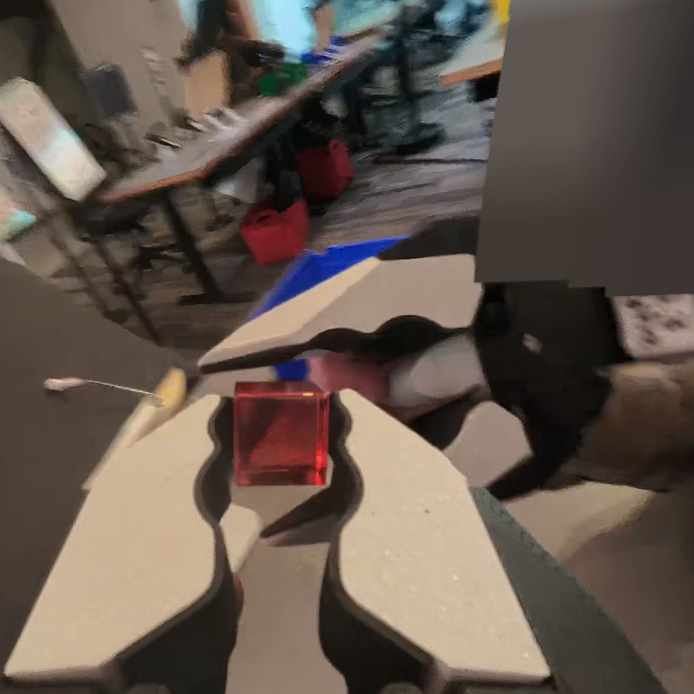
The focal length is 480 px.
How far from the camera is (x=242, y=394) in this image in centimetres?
11.9

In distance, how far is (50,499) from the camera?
0.335 meters

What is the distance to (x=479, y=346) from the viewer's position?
19.1cm

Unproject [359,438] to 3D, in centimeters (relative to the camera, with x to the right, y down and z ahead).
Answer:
(0.2, 2.1, 10.6)

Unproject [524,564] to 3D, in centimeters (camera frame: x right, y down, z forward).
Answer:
(2.8, 3.5, 7.6)

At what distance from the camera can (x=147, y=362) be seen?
1.543 feet

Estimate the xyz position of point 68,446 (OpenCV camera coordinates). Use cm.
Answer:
(-23.9, 8.5, 37.2)

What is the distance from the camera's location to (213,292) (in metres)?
2.808

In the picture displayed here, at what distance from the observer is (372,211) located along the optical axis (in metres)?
3.287

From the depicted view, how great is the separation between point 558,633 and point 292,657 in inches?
15.31

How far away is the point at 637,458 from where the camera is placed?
0.919 feet

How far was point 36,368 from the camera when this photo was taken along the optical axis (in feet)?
1.343

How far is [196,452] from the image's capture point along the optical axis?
95 millimetres
